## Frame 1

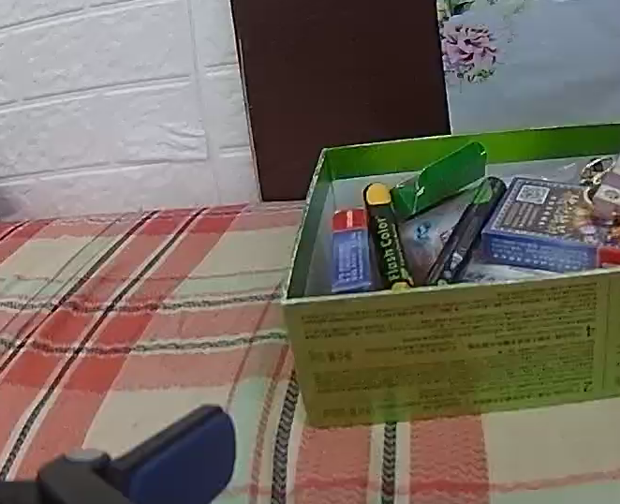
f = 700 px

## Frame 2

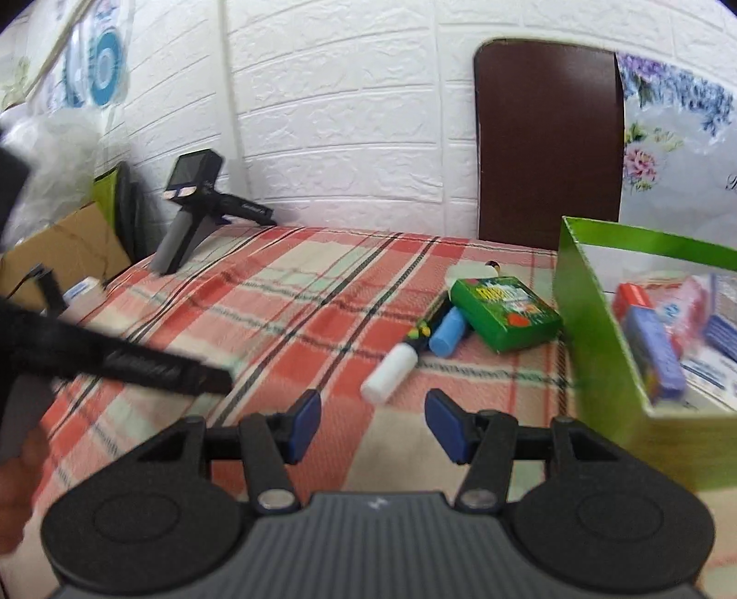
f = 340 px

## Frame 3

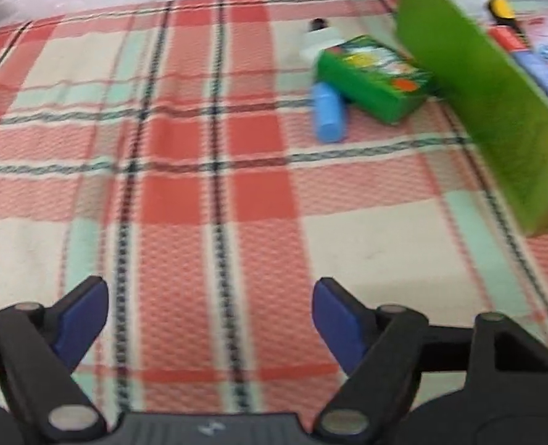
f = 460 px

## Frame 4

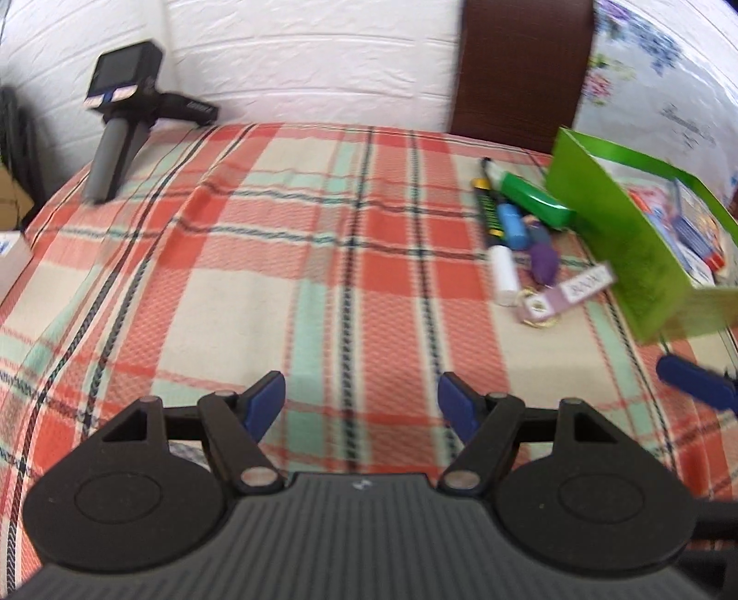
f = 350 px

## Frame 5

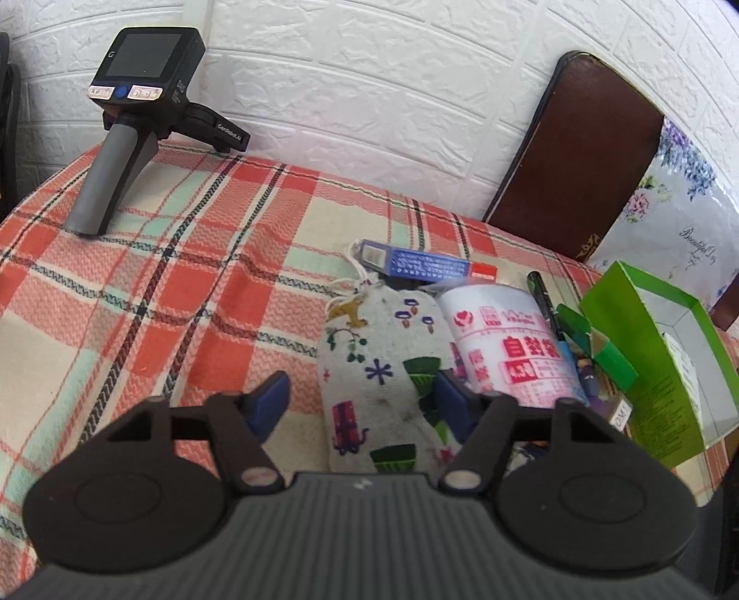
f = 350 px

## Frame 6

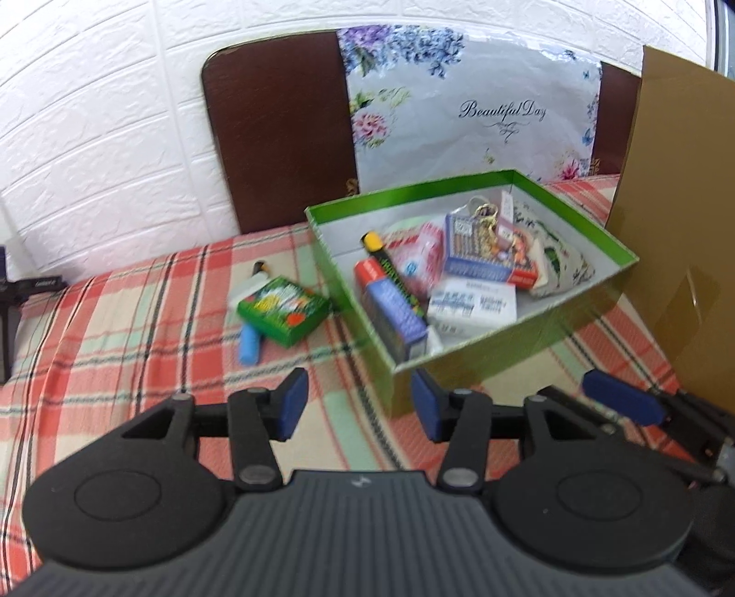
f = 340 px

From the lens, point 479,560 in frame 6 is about four centimetres away.
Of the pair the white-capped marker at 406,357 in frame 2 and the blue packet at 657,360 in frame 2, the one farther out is the white-capped marker.
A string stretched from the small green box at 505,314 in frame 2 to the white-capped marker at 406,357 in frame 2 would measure seven centimetres.
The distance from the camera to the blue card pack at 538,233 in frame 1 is thirty-three centimetres.
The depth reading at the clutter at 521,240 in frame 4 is twenty-three centimetres.
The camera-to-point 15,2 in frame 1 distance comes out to sixty centimetres.
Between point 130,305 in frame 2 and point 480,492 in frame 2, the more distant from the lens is point 130,305 in frame 2.
